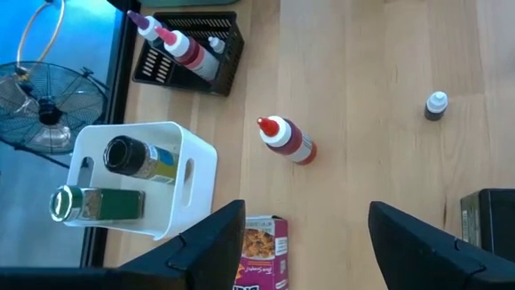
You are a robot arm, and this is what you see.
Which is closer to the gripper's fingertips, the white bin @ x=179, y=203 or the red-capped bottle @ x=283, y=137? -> the red-capped bottle
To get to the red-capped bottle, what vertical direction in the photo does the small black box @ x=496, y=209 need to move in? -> up
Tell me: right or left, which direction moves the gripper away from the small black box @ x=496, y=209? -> left
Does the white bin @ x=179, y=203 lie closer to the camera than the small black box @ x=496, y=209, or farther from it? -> farther
